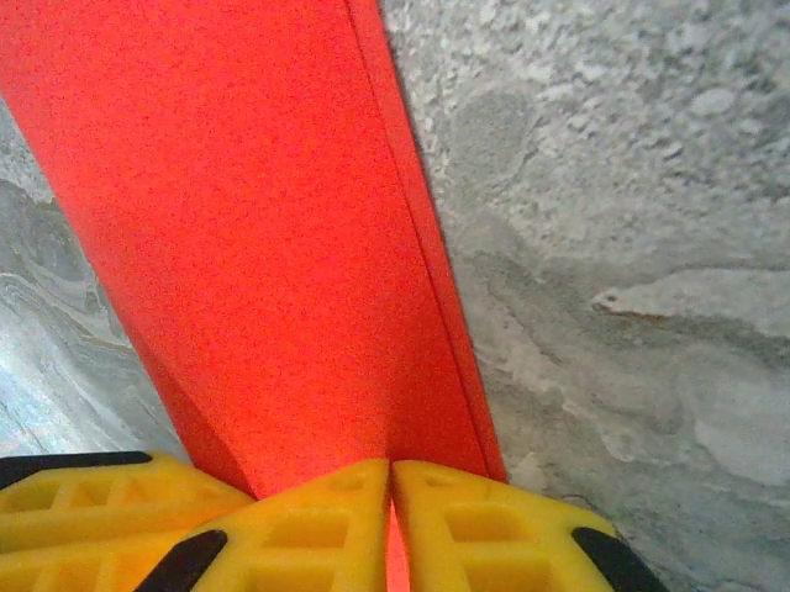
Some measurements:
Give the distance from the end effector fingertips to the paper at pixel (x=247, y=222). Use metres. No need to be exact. approx. 0.06 metres
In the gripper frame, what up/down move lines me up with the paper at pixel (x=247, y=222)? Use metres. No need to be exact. 0.05 metres up
